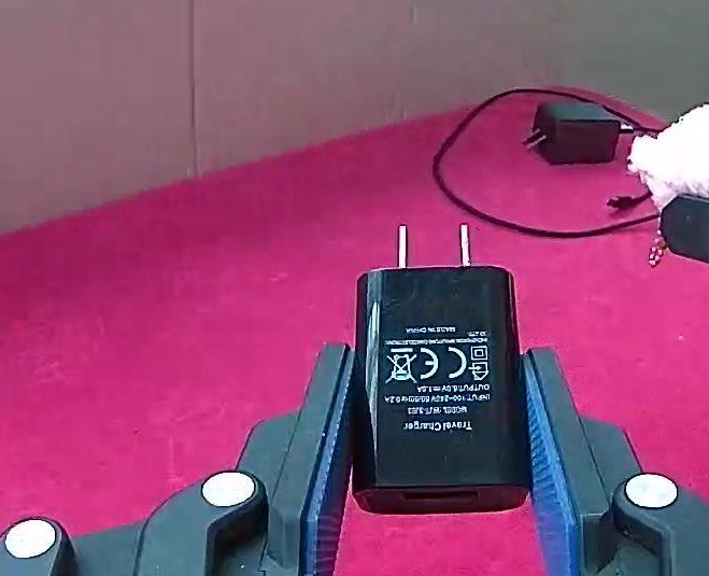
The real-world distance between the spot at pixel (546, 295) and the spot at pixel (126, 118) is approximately 12 in.
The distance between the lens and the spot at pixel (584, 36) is 26 in.
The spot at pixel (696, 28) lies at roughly 32 in from the camera.
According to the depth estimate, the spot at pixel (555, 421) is 4 in from the camera.
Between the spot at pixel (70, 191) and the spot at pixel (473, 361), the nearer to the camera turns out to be the spot at pixel (473, 361).
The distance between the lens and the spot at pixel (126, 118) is 17 in.
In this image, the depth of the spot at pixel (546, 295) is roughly 15 in.
